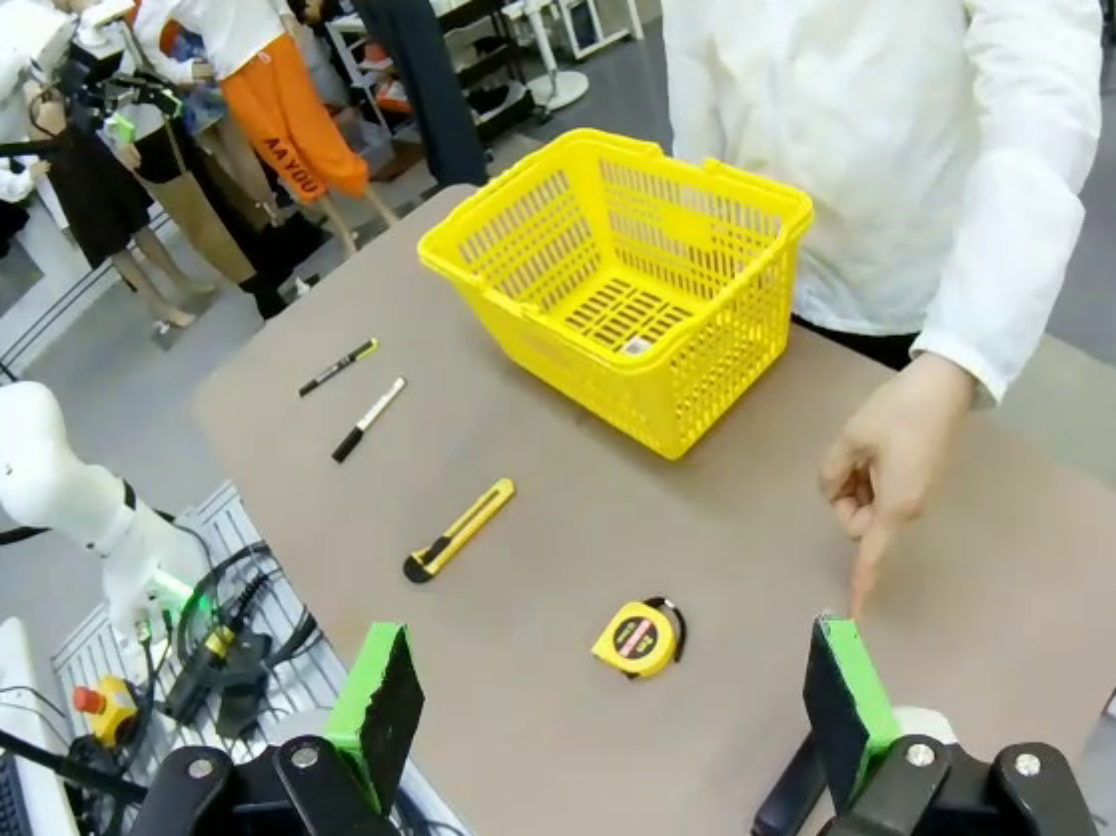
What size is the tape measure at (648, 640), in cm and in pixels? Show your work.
Real span: about 6.7 cm
Endpoints: (615, 615), (678, 662)
Span in the image = sqrt((678 - 615)^2 + (662 - 615)^2) = 79 px
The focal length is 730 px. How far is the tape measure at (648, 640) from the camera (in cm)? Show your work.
Distance from the camera = focal length * real span / span in the image = 730 * 6.7 / 79 = 61.9 cm
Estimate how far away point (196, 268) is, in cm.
336.6
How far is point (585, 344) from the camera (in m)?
0.583
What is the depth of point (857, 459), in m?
0.475
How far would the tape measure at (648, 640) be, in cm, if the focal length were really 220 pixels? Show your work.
Distance from the camera = focal length * real span / span in the image = 220 * 6.7 / 79 = 18.7 cm
